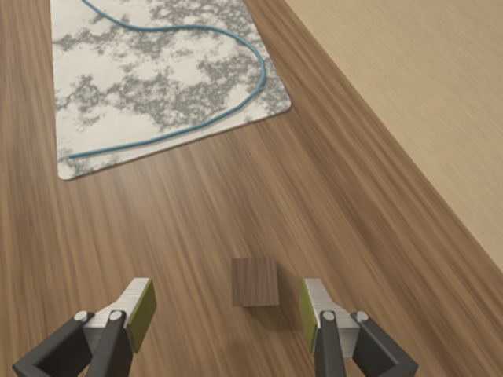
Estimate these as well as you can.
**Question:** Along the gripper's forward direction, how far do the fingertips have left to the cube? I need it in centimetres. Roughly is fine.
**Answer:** 2 centimetres

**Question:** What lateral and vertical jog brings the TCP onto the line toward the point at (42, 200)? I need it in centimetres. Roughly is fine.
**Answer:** left 17 centimetres, then up 1 centimetre

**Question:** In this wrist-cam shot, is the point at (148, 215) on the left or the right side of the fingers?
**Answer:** left

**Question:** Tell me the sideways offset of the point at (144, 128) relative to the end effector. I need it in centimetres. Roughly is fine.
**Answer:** left 9 centimetres

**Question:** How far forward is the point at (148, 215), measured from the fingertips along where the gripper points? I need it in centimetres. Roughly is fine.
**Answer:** 8 centimetres

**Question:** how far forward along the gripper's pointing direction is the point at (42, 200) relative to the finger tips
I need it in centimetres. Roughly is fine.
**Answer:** 10 centimetres

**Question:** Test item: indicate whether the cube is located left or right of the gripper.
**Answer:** right

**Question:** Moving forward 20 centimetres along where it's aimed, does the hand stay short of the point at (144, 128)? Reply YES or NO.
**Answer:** NO

